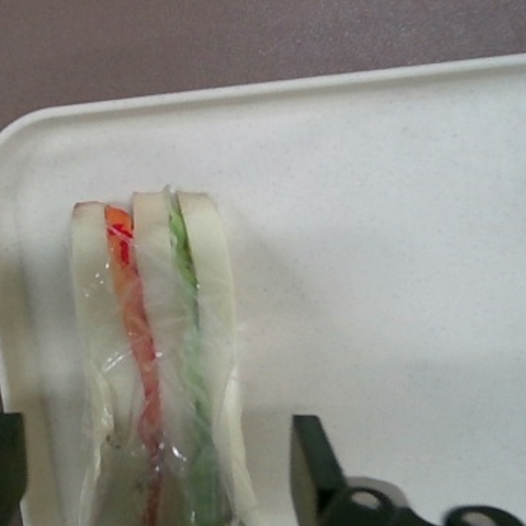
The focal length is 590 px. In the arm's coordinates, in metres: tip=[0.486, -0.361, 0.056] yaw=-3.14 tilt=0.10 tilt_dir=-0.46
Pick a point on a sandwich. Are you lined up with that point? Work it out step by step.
Sandwich: at (157, 377)
Spot straight below the gripper: (161, 434)
Gap right in the image ≈ -0.001 m
Gap up in the image ≈ 0.017 m
Image right, in the arm's axes = (cos(yaw), sin(yaw)) = (cos(-3.14), sin(-3.14)) = (-1.000, -0.002)
Image up, in the arm's axes = (-sin(yaw), cos(yaw)) = (0.002, -1.000)
Move = gap right * image right + gap up * image up = -0.001 * (-1.000, -0.002) + 0.017 * (0.002, -1.000) = (0.001, -0.017) m
Target = tip + move = (0.486, -0.361) + (0.001, -0.017) = (0.487, -0.378) m
Length of the move = sqrt(0.001^2 + (-0.017)^2) = 0.017 m
Lined up (within 0.02 m)? 0.017 < 0.02, so yes
